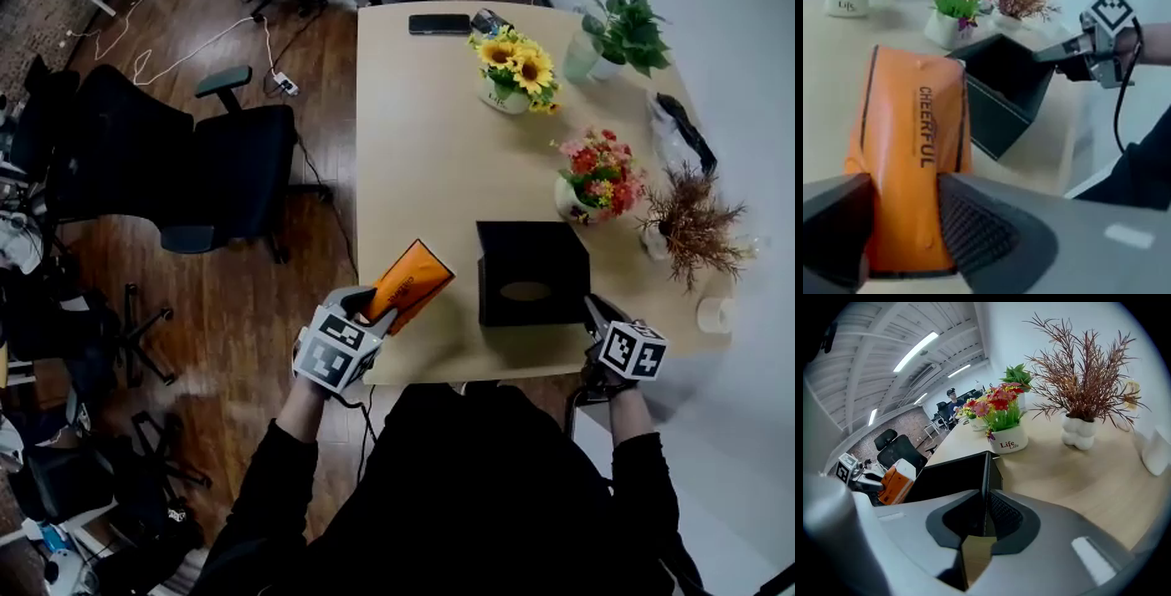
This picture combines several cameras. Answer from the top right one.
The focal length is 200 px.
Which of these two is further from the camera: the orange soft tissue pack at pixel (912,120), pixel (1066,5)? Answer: Pixel (1066,5).
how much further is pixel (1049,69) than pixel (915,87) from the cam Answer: 25.8 centimeters.
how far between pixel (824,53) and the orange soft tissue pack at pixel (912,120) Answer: 32.3 centimeters.
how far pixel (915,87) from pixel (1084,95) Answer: 58.5 centimeters.
